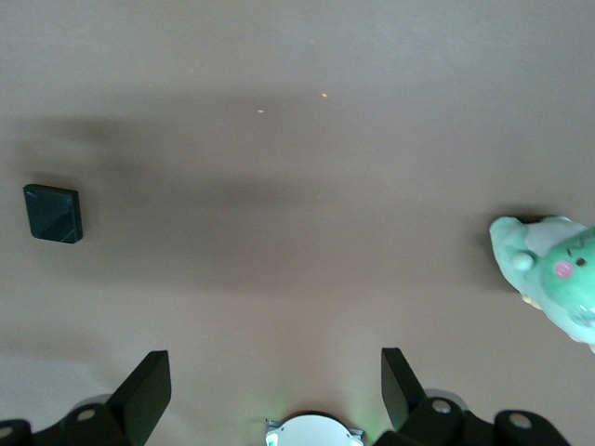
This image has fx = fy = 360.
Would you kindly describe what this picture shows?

A robot gripper's black fingers and a white rounded part appear at the bottom edge, above a plain greyish surface holding a small dark squarish object on the left and a mint-green plush toy on the right.

farther from camera: the spot at pixel column 349, row 126 than the spot at pixel column 254, row 338? Write 1 for yes and 0 for no.

0

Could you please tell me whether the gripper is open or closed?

It is open.

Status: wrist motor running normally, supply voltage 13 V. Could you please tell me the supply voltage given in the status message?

The supply voltage is 13 V.

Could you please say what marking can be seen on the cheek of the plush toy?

There is a round pink spot on its cheek.

From the spot at pixel column 256, row 202, how far is the green plush toy seen at column 555, row 275 in cm?

36.7

Depth check: which is nearer the camera, the green plush toy seen at column 555, row 275 or the spot at pixel column 261, row 124?

green plush toy seen at column 555, row 275

